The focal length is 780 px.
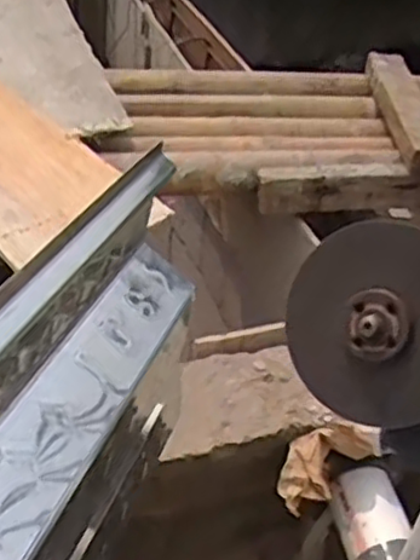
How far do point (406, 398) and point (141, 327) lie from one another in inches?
10.34

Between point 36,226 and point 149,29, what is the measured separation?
878 millimetres

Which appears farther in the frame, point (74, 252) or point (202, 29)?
point (202, 29)

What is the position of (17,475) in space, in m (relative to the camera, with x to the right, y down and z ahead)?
(-0.101, 0.103, 0.406)

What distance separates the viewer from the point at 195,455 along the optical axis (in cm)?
80.1

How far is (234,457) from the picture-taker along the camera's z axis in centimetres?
81.4

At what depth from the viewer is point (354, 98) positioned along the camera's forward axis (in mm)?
1300

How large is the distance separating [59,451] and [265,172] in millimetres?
718

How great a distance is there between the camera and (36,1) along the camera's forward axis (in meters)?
1.45

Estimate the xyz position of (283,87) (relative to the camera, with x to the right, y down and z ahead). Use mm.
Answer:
(119, -308, 1282)

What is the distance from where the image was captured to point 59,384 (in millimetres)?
465

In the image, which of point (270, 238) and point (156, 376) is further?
point (270, 238)

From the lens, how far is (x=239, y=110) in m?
1.23

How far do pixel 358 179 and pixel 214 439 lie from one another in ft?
1.48

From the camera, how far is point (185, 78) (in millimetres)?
1293

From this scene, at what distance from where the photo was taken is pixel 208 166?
1100 mm

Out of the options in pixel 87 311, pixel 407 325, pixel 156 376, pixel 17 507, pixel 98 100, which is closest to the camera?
pixel 407 325

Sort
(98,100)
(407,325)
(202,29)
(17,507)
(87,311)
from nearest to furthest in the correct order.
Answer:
(407,325) → (17,507) → (87,311) → (98,100) → (202,29)

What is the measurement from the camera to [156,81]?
1303mm

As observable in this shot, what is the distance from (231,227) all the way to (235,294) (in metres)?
0.13

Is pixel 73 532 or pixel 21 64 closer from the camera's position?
pixel 73 532

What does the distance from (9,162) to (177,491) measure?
46.1 centimetres

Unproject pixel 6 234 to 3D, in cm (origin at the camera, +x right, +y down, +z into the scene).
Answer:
(-22.8, -5.1, 87.9)
